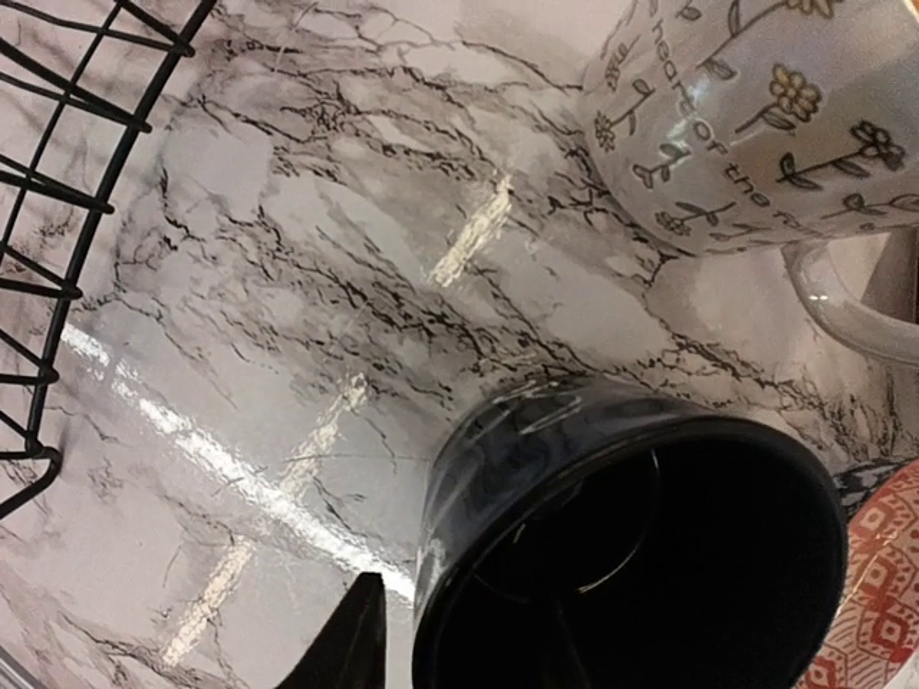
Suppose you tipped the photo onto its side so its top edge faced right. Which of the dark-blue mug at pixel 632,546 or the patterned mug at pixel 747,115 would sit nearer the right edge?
the patterned mug
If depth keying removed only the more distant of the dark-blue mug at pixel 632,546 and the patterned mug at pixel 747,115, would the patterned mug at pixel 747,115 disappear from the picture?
no
